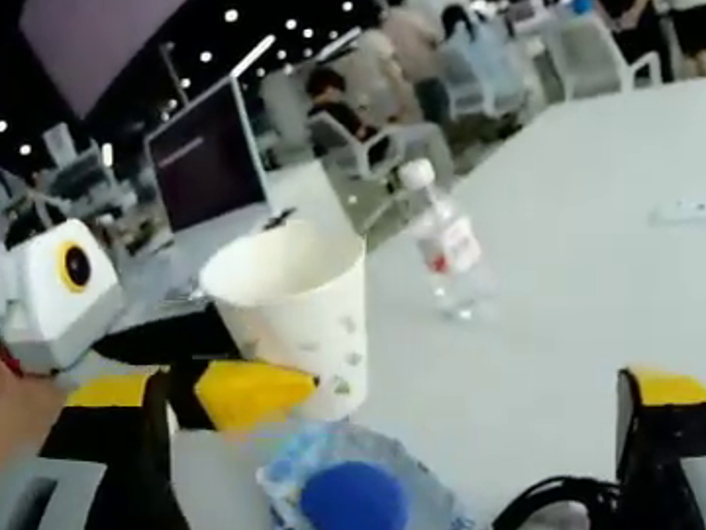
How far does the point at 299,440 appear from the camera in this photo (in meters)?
0.354

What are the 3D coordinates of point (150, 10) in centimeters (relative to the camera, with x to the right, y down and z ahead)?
(-33.4, -38.0, 51.0)

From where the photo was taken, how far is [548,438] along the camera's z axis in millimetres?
261

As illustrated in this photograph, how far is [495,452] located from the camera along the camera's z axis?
0.909ft

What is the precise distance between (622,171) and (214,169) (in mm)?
685

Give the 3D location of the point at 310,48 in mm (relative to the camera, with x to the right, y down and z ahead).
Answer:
(-563, -2633, 4598)

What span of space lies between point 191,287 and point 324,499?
0.358 meters

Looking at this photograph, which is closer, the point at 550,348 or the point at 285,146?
the point at 550,348

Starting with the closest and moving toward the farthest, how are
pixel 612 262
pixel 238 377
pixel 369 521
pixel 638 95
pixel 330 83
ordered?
pixel 238 377
pixel 369 521
pixel 612 262
pixel 638 95
pixel 330 83

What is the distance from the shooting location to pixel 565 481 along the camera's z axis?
0.193 meters

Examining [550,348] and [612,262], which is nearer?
[550,348]

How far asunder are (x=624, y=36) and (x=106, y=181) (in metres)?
4.413

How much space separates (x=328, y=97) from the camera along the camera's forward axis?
2584 millimetres

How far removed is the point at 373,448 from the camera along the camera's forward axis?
0.318 m

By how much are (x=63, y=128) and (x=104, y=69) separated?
361.4 centimetres

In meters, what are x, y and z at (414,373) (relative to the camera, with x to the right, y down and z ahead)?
(0.060, 0.110, 0.404)

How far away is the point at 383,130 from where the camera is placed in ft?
8.969

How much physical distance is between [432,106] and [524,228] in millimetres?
2695

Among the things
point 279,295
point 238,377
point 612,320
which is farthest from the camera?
point 612,320

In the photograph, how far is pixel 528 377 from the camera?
323 millimetres

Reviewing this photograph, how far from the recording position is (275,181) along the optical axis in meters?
2.107

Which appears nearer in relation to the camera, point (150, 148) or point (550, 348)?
point (550, 348)

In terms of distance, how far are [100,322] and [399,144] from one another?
2.766 meters
